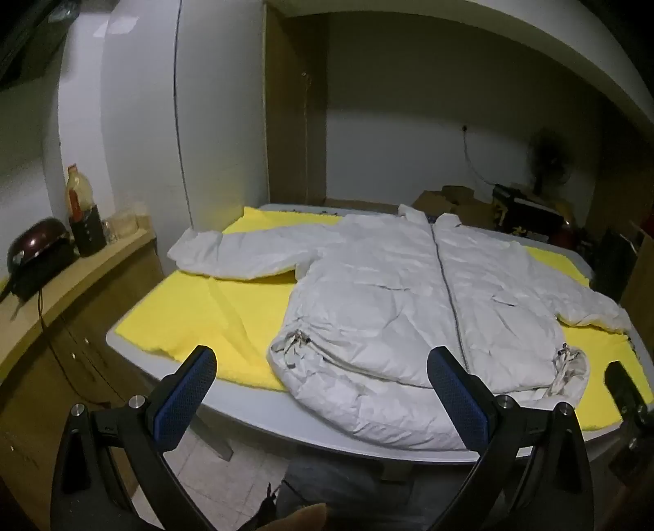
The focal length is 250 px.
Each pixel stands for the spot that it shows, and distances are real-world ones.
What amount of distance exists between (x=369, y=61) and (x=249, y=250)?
5.999 feet

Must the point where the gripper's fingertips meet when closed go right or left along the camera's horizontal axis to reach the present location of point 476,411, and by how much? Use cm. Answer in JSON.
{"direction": "right", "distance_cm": 5.1}

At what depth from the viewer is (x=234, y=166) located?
0.757 m

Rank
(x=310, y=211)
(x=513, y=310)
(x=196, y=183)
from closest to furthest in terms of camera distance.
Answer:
1. (x=513, y=310)
2. (x=196, y=183)
3. (x=310, y=211)

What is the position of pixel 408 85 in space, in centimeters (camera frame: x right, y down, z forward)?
(62.8, -142.5, 141.3)

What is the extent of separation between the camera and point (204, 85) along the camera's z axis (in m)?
0.498

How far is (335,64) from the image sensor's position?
144.3 centimetres

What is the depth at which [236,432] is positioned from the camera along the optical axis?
871 mm

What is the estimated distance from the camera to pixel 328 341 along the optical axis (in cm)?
32.6

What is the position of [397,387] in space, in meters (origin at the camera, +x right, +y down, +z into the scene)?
(0.092, 0.139, 0.284)

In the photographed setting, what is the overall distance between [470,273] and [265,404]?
48.1 centimetres

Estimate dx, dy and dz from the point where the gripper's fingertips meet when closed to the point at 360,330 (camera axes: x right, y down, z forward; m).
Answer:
(0.050, 0.040, 0.207)

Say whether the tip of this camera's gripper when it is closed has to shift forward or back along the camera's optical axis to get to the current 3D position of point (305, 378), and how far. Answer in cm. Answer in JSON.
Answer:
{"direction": "forward", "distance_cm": 14.1}

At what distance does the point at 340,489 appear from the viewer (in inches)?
12.51

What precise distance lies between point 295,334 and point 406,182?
6.086 ft

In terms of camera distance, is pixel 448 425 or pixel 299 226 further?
pixel 299 226

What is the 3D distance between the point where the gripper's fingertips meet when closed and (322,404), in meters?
0.164

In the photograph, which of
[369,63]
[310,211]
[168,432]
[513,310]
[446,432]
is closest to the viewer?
[168,432]

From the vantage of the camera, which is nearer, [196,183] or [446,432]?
[446,432]

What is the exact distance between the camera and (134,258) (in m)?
0.598

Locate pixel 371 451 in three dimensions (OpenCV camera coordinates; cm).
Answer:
(5.5, 20.3, 23.7)

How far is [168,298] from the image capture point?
458 millimetres

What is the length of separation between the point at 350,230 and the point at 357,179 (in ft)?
4.842

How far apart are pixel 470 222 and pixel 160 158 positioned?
1.637m

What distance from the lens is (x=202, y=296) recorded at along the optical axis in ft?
1.529

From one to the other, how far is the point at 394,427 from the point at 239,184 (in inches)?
33.31

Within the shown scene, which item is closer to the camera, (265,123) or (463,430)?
(463,430)
